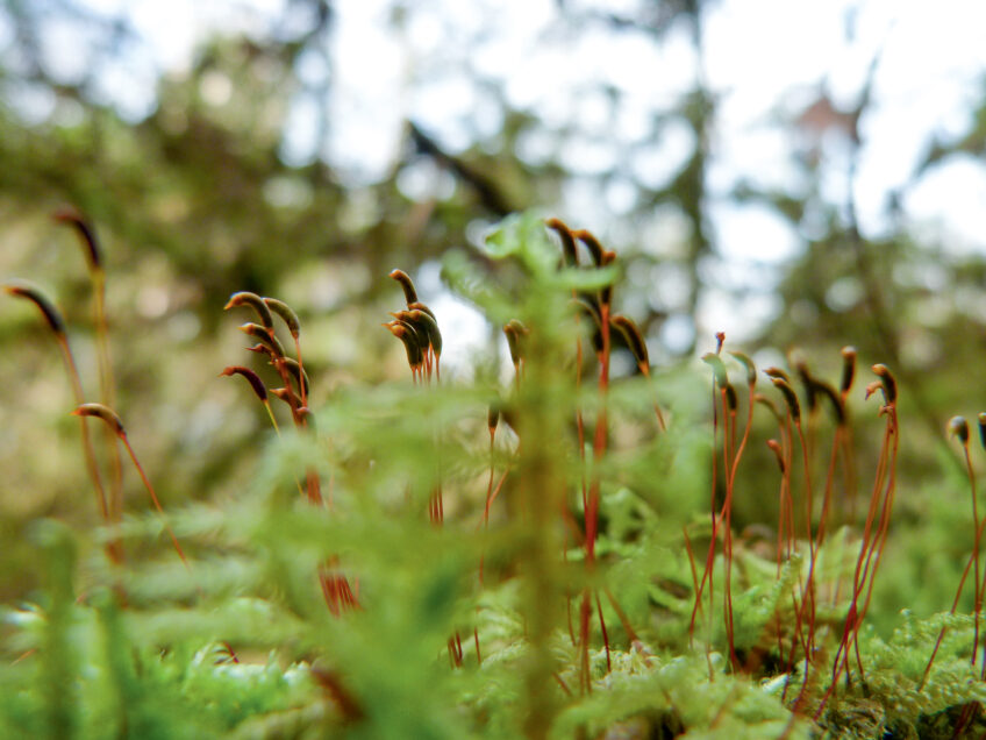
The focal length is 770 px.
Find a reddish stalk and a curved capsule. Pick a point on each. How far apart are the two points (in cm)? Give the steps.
Reddish stalk: at (869, 535), depth ≈ 3.2 cm
Curved capsule: at (83, 235), depth ≈ 3.1 cm
Offset across the image ≈ 3.4 cm
Depth offset = 3.2 - 3.1 = 0.1 cm
Straight-line distance = sqrt(offset across the image^2 + depth offset^2) = sqrt(3.4^2 + 0.1^2) = 3.4 cm
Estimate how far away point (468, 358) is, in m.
0.023
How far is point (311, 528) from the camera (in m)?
0.019
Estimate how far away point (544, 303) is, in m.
0.022
